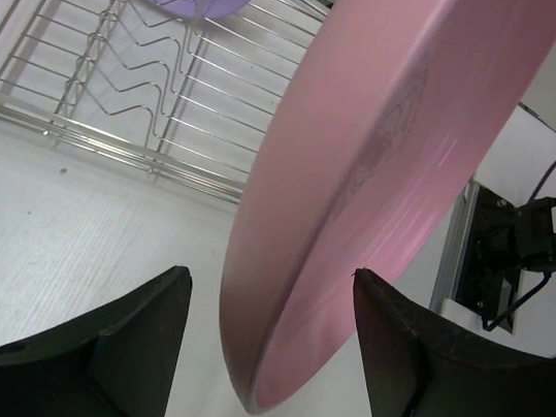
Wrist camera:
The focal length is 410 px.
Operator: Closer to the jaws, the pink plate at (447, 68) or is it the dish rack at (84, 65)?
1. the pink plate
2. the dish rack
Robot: 1
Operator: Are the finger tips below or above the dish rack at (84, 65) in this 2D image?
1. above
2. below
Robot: 2
